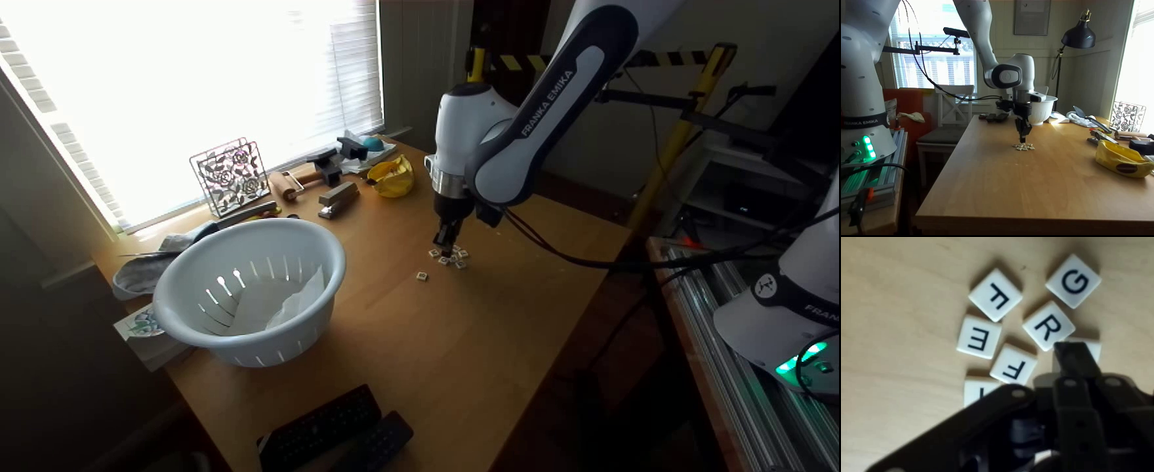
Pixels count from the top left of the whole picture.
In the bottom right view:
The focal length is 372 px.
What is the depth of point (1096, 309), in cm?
17.6
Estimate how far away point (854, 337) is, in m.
0.184
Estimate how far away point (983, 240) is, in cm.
16.5
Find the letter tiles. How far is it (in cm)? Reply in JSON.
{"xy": [979, 337], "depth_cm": 17.7}
